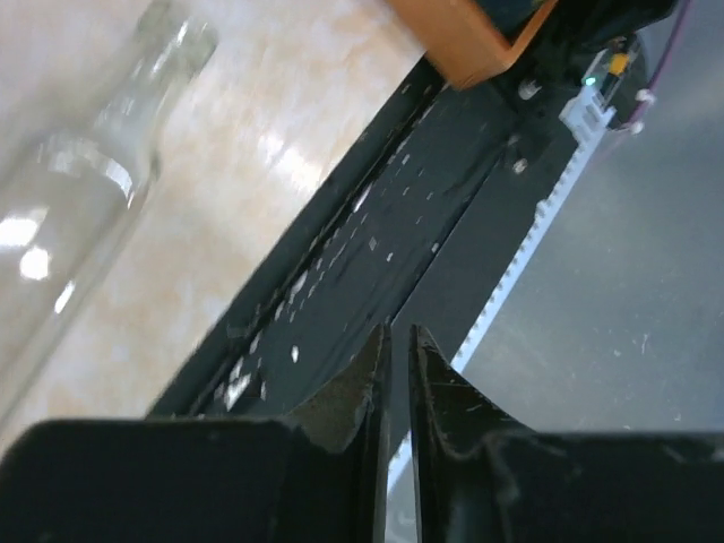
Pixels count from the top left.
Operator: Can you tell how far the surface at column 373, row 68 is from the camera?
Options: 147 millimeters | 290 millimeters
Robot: 290 millimeters
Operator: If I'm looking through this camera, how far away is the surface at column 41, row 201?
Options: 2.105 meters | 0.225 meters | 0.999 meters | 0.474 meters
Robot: 0.225 meters
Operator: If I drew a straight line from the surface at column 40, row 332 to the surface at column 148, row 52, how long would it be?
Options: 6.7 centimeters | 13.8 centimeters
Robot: 13.8 centimeters
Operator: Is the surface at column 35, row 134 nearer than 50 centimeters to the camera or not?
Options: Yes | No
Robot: Yes
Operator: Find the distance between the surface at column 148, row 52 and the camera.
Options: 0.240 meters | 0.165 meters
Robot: 0.240 meters
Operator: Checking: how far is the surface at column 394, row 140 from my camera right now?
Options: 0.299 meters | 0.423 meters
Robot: 0.299 meters
